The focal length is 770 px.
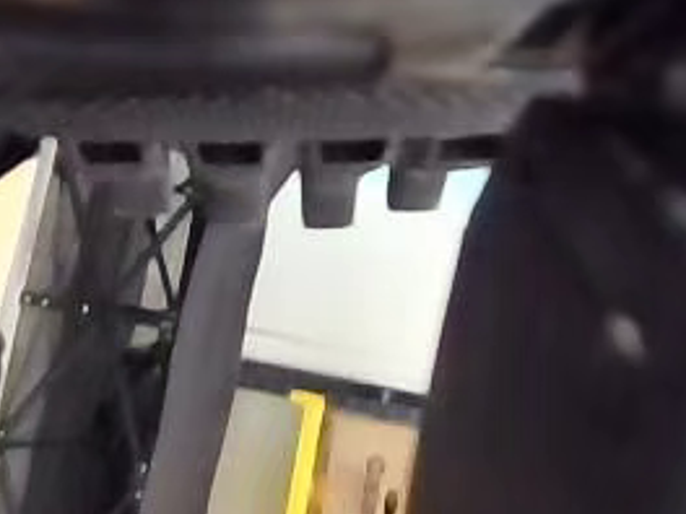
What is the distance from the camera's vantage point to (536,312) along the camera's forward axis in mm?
52

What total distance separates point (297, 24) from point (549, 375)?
29mm

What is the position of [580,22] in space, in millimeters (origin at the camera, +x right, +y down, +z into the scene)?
(16, -15, 53)

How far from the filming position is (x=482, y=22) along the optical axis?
5.4 cm

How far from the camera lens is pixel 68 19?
0.053 m

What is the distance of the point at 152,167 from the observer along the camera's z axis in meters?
0.102

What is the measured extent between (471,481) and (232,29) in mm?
37

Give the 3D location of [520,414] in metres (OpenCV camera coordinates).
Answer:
(0.012, 0.011, 0.053)

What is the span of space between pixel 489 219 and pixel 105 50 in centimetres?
3.0

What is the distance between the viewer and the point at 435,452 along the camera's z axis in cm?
6.1

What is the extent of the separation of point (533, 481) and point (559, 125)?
0.023 m

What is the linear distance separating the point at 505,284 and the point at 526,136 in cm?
1.0

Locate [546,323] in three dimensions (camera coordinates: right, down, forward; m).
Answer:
(0.013, 0.004, 0.051)

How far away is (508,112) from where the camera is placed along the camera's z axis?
0.228 feet

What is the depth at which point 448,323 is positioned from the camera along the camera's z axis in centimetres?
6.1

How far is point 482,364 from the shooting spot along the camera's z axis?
56 mm

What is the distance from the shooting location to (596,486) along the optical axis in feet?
0.162
